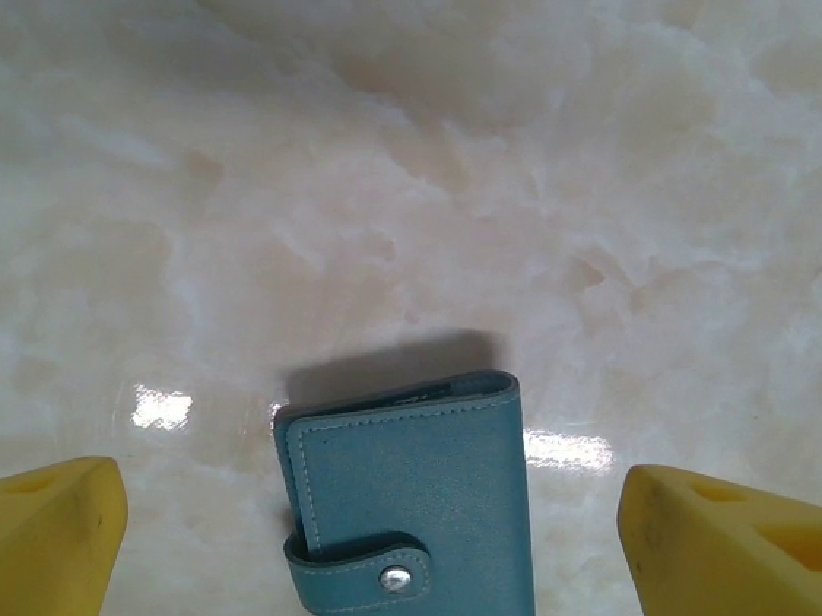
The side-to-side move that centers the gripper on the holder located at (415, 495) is 0.5 in right.
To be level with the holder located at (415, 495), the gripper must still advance 2.2 in.
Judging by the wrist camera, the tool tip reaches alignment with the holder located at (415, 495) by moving down.
